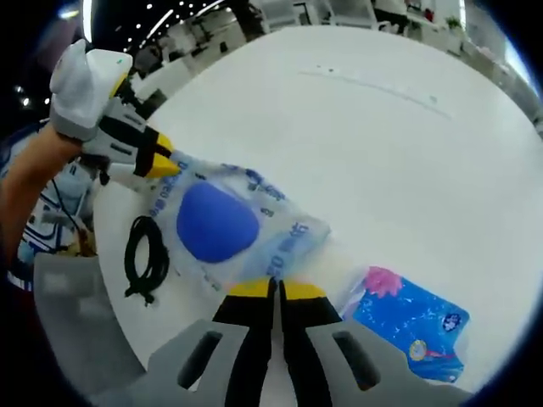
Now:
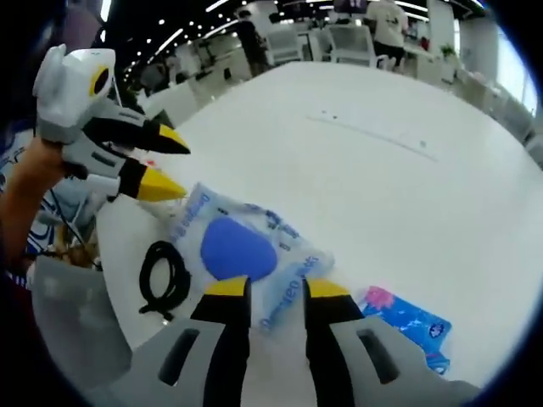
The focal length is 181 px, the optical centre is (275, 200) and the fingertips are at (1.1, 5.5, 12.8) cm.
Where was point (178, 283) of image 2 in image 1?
[156, 261]
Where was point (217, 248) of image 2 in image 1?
[194, 219]
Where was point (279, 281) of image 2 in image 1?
[260, 256]
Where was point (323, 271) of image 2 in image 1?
[315, 244]
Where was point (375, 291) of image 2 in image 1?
[377, 273]
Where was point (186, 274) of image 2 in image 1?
[164, 250]
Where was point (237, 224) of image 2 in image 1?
[215, 189]
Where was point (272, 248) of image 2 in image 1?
[253, 216]
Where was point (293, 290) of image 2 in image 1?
[275, 268]
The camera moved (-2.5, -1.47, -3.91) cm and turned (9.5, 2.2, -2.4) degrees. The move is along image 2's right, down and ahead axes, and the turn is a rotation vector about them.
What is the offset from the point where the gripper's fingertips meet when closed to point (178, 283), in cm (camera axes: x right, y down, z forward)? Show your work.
Same point in image 1: (156, 261)
Lens distortion: too large to triangulate
Depth ≈ 19.1 cm
Right of the camera ≈ -12.5 cm
Down from the camera ≈ 10.8 cm
Offset = (right, down, depth) − fingertips = (-12.5, 10.8, 19.1) − (1.1, 5.5, 12.8) = (-13.6, 5.3, 6.3) cm
Is that point where the fingertips would close? no
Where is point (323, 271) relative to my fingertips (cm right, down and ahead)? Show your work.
Same point in image 1: (315, 244)
Lens distortion: too large to triangulate
Depth ≈ 17.2 cm
Right of the camera ≈ 5.0 cm
Down from the camera ≈ 7.4 cm
Offset = (right, down, depth) − fingertips = (5.0, 7.4, 17.2) − (1.1, 5.5, 12.8) = (3.9, 1.9, 4.4) cm
Is that point where the fingertips would close? no
